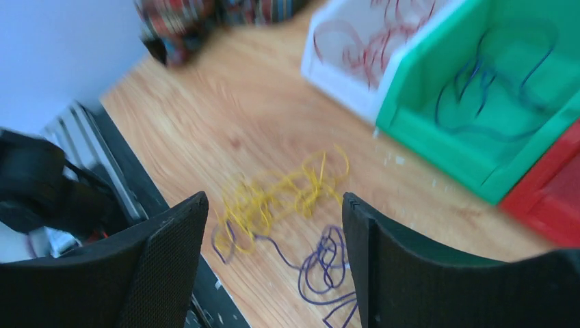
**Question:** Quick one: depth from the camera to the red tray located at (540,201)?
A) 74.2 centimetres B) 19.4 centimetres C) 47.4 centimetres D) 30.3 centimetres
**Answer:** B

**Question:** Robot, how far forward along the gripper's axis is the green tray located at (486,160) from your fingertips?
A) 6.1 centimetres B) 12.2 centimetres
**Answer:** A

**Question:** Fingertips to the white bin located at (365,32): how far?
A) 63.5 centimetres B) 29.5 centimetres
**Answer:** B

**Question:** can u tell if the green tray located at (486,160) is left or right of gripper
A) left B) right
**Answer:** B

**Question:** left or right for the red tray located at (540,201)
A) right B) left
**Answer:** A

